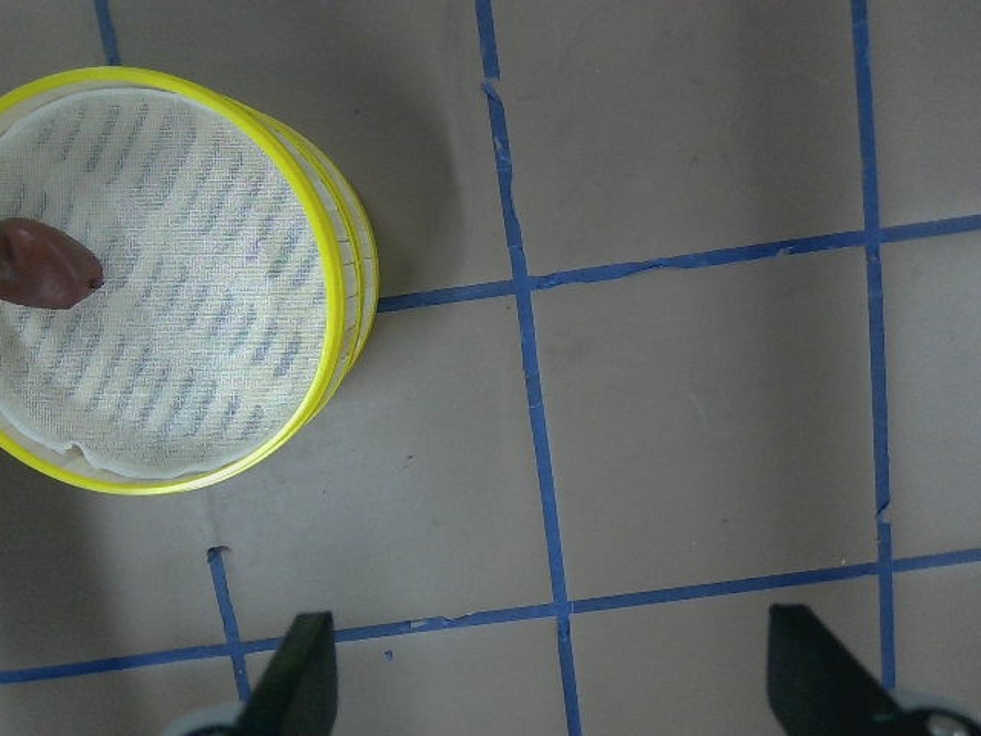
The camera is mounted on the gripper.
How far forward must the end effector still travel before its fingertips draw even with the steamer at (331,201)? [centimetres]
Looks like 24.2 cm.
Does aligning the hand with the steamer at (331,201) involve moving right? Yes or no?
no
